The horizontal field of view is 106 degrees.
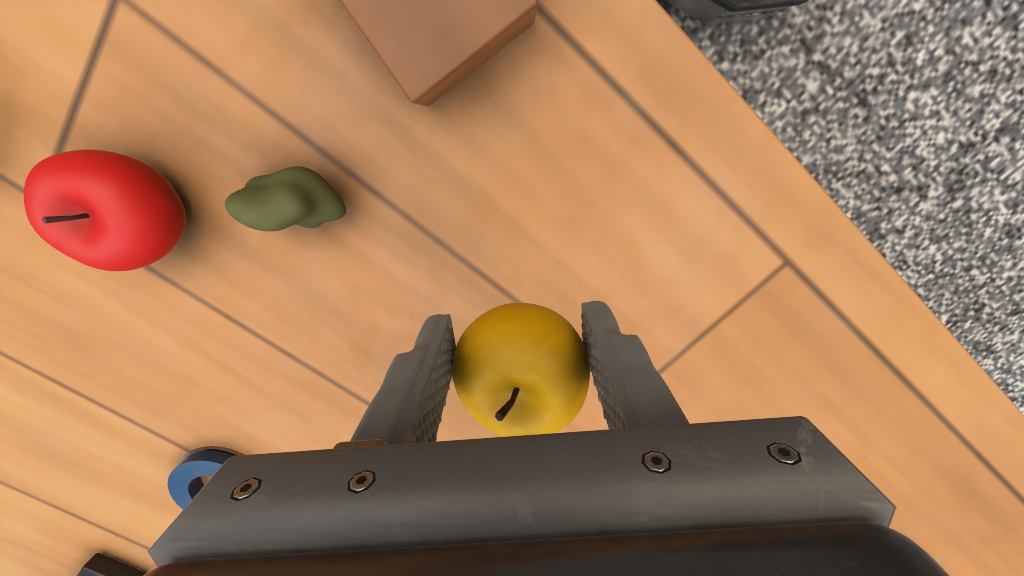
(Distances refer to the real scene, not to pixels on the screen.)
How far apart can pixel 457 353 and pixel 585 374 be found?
47mm

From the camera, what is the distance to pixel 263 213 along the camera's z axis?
7.68 inches

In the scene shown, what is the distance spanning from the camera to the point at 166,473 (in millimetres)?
313

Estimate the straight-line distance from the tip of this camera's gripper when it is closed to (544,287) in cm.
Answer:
9.1

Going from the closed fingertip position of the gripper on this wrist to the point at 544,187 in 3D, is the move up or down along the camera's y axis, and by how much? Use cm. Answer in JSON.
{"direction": "up", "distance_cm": 7.5}

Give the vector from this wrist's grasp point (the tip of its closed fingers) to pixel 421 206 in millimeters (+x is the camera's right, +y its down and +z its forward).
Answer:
(-56, -65, 69)

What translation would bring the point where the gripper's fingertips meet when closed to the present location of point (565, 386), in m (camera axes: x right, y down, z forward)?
(0.016, 0.017, -0.029)

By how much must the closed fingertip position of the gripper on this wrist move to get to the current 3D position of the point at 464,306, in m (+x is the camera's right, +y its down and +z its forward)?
(-0.033, -0.005, 0.093)

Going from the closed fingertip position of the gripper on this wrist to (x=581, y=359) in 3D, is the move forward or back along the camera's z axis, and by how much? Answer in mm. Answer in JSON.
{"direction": "back", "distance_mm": 24}

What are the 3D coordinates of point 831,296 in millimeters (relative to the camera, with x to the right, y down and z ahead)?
(205, 5, 251)

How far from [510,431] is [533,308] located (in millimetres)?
47

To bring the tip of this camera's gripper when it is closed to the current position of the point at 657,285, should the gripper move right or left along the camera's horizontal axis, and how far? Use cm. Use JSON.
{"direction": "right", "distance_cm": 9.0}

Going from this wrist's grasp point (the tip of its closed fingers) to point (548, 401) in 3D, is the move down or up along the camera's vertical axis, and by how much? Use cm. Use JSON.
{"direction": "down", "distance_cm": 2.2}

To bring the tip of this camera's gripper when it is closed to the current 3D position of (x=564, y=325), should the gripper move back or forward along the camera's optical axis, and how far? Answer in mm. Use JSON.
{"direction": "back", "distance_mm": 20}

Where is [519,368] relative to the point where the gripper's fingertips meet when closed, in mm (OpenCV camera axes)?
(0, 10, -31)

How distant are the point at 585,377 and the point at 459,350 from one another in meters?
0.047

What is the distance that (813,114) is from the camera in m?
1.003

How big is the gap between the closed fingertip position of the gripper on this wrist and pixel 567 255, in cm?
9.3

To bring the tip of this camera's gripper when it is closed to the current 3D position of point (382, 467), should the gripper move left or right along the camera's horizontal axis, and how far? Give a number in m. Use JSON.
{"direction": "left", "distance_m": 0.026}

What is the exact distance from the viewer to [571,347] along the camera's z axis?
137 mm
